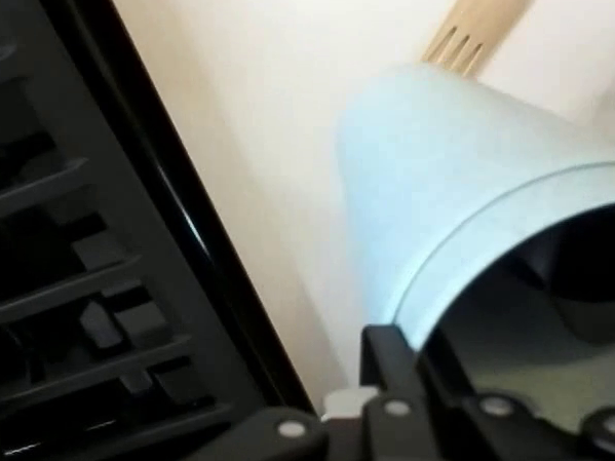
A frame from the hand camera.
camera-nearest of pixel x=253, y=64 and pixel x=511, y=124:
pixel x=511, y=124
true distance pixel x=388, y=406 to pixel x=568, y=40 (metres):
0.25
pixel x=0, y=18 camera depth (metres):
0.28
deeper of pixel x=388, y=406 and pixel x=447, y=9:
pixel x=447, y=9
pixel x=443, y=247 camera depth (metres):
0.17
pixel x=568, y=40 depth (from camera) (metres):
0.33
